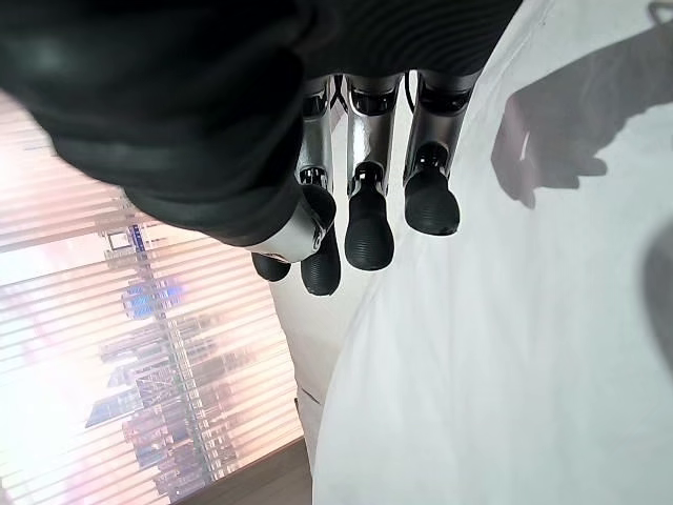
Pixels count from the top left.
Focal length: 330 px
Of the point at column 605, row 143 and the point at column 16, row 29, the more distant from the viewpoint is the point at column 605, row 143.
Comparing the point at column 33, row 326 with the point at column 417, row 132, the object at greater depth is the point at column 33, row 326.
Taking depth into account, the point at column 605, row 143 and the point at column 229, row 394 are 135.2cm apart.
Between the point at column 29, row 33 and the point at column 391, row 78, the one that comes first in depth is the point at column 29, row 33.
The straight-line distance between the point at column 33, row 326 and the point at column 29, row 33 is 139.5cm.
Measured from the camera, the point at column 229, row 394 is 129.9cm away.
